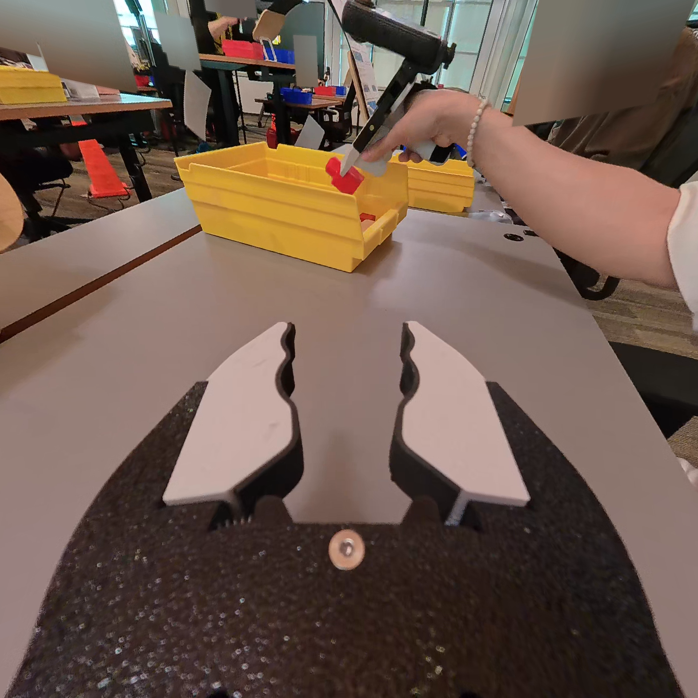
Could you estimate how far the spot at x=304, y=138 is from the camera? In millimeters, please.

Somewhere near 3680 millimeters.

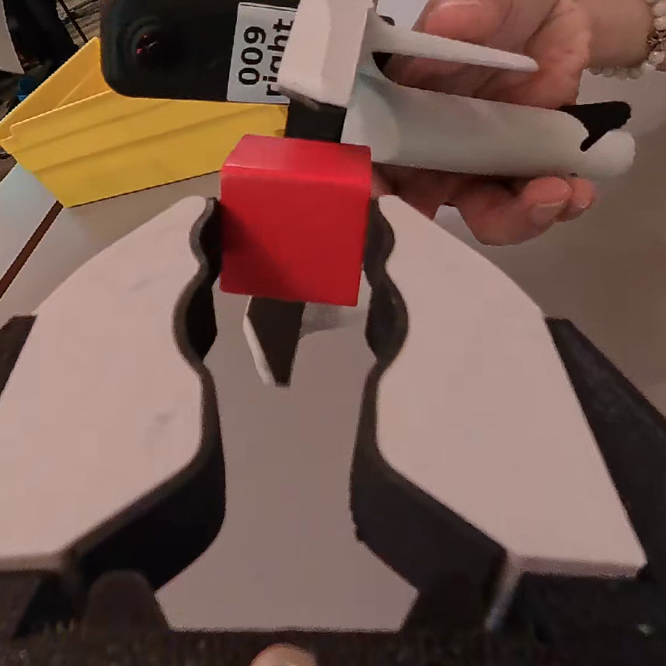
Could you estimate how far the spot at x=437, y=423 is from the camera? In millimeters, please.

Somewhere near 79 millimeters.

